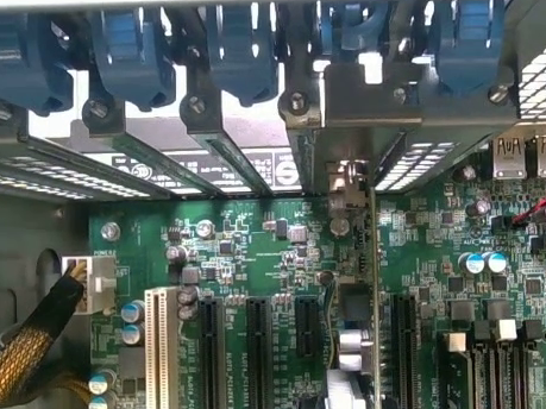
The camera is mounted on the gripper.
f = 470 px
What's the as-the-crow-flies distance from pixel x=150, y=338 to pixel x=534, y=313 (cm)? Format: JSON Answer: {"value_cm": 16.3}
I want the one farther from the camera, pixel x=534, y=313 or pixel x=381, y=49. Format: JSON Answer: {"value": "pixel x=534, y=313"}
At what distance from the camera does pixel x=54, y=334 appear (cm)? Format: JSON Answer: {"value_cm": 14.6}
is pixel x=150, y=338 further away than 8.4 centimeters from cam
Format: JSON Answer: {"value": true}
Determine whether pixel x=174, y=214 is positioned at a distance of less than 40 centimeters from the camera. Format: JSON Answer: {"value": true}
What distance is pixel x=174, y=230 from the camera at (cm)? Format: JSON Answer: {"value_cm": 20.9}
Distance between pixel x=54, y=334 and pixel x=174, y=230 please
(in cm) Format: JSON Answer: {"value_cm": 7.3}
